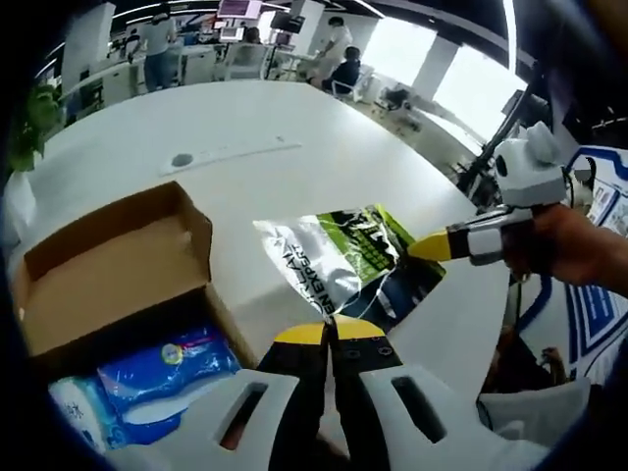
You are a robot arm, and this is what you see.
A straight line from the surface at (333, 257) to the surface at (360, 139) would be 47.7 cm long.
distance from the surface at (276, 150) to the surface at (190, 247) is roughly 28.9 cm
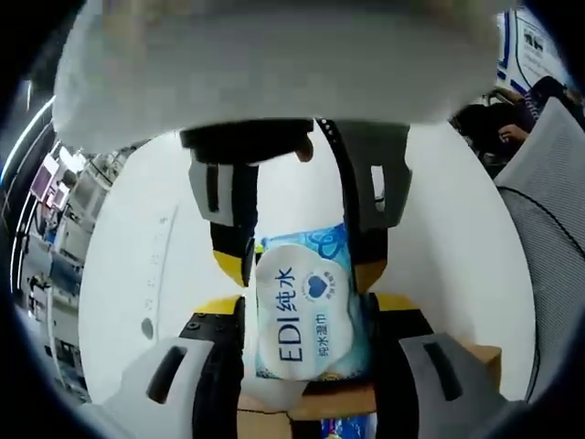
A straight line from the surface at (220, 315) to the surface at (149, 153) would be 75.4 cm long.
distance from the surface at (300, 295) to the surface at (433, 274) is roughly 15.0 cm
